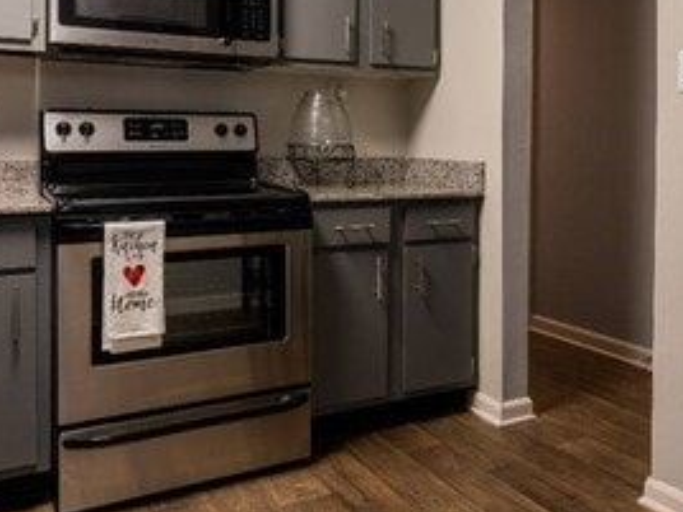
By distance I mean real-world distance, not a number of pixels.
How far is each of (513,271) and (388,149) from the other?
88 centimetres

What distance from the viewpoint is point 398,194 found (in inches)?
116

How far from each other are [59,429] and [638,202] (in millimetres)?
2804

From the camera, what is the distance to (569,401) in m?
3.31

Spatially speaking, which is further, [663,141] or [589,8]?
[589,8]

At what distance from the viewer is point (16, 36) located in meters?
2.58

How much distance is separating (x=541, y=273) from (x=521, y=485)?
2213 millimetres

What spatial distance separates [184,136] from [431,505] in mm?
1564

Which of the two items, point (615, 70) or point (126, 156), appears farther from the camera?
point (615, 70)

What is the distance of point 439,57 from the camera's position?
10.6ft

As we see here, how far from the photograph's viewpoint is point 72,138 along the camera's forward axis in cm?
276

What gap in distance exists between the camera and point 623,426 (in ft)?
9.84

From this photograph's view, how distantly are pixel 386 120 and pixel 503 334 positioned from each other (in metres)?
1.13

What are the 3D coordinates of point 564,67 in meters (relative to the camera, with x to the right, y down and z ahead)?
(1.31, -1.10, 4.28)

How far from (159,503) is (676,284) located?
5.58 ft

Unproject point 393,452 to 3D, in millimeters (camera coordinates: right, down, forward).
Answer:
(205, 684, 2864)

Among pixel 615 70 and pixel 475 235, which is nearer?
pixel 475 235

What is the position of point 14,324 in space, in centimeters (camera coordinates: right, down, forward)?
(-92, 18, 242)

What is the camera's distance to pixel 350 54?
3.05 metres

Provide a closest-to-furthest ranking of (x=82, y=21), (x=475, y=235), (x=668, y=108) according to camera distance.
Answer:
(x=668, y=108) → (x=82, y=21) → (x=475, y=235)

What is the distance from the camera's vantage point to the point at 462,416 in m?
3.19

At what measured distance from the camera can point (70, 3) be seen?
2.53m

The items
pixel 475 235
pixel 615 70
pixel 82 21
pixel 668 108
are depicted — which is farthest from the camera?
pixel 615 70
